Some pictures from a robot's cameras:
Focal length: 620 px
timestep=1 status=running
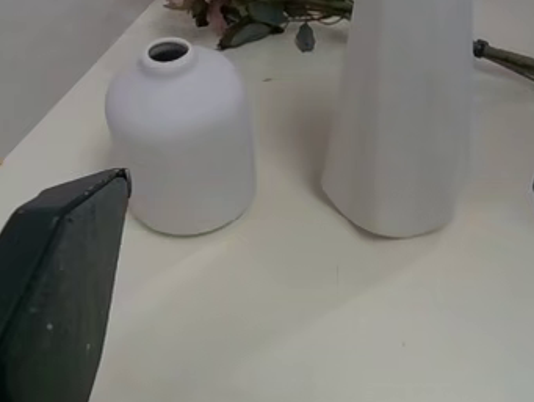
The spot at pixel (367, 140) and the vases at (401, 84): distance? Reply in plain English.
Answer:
My estimate is 32 millimeters.
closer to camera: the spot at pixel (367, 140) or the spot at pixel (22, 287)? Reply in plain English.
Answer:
The spot at pixel (22, 287).
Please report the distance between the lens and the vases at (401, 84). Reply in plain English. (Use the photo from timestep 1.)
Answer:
Depth: 259 millimeters.
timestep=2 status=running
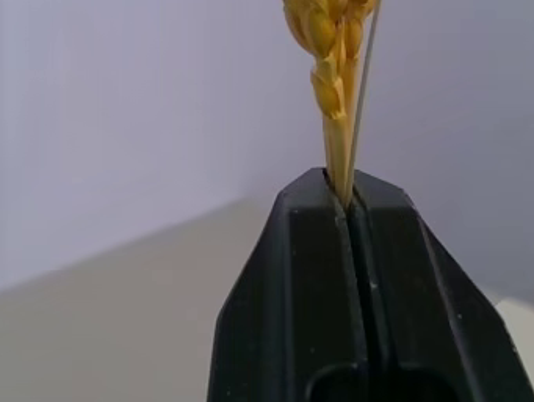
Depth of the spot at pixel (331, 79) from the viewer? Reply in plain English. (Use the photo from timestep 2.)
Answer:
About 89 millimeters.
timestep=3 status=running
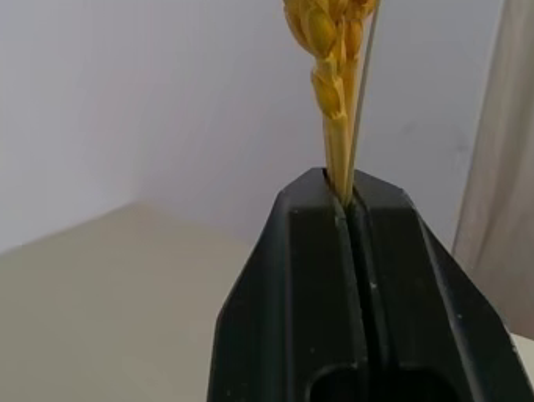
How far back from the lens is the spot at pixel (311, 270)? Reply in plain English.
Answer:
69 millimeters from the camera.
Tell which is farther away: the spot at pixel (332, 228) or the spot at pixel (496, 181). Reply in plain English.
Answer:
My answer is the spot at pixel (496, 181).
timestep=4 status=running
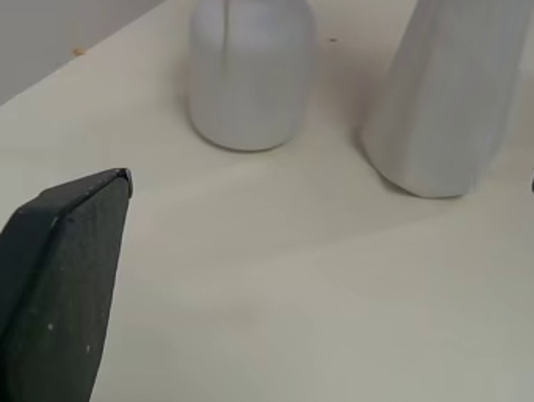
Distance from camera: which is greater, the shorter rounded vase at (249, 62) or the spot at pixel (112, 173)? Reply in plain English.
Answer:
My answer is the shorter rounded vase at (249, 62).
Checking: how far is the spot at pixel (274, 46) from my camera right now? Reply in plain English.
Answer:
About 313 millimeters from the camera.
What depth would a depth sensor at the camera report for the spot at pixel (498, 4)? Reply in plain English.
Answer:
Close to 269 millimeters.
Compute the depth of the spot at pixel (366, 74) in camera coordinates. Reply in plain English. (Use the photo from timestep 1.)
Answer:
Approximately 260 millimeters.
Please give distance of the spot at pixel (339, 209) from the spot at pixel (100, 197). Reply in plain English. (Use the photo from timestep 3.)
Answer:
Roughly 717 millimeters.
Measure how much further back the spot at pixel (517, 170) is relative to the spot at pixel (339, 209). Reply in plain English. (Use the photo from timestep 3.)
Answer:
1075 millimeters behind.
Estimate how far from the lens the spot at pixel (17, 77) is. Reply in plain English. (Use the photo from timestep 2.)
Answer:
The camera is 555 millimeters from the spot at pixel (17, 77).
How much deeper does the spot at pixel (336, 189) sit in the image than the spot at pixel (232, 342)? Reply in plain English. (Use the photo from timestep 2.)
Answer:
Just about 22 millimeters.
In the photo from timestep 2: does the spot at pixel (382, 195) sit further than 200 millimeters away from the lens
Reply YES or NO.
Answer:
NO.
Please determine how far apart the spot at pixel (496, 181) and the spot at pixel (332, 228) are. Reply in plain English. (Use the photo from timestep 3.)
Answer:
roughly 1194 millimeters
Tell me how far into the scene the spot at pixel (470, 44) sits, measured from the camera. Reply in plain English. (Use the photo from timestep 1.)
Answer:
Approximately 260 millimeters.
